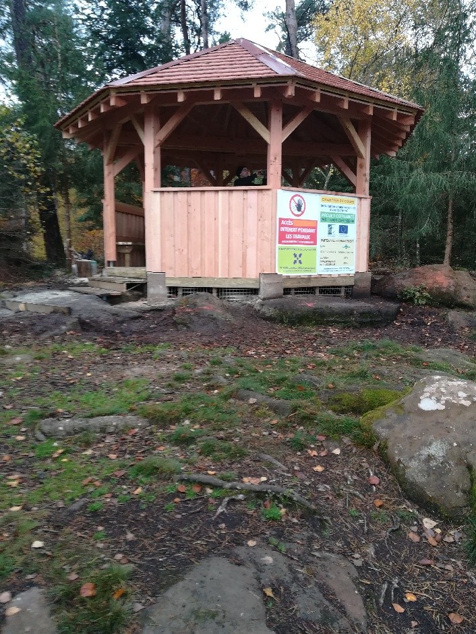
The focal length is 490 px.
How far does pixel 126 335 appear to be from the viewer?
7.58 metres

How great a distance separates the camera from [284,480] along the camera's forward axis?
3.57 m

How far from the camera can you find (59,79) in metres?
15.3

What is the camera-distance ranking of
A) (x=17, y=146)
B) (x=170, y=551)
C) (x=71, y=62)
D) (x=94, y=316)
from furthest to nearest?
(x=71, y=62) > (x=17, y=146) > (x=94, y=316) > (x=170, y=551)

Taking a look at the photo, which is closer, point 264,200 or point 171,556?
point 171,556

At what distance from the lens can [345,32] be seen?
22.5 meters

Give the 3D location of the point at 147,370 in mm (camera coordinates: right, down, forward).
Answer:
(-1109, 659, 5941)

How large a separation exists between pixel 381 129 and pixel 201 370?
8392mm

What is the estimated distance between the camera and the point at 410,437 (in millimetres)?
3738

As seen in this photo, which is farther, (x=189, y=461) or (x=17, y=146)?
(x=17, y=146)

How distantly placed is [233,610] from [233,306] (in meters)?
6.76

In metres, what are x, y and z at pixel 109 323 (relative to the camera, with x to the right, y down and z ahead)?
(-2.13, 0.11, 8.08)

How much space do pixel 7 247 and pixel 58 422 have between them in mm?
11666

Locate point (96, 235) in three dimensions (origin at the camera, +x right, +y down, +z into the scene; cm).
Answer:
(-794, -458, 2731)

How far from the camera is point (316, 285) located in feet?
32.4

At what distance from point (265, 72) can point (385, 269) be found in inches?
391

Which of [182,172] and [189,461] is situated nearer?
[189,461]

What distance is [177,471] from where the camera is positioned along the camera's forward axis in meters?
3.55

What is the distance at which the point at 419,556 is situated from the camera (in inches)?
121

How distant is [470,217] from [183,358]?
44.5 ft

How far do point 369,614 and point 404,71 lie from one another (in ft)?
62.7

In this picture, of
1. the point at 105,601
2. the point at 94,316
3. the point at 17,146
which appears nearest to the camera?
the point at 105,601

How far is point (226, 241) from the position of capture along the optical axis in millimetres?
9234
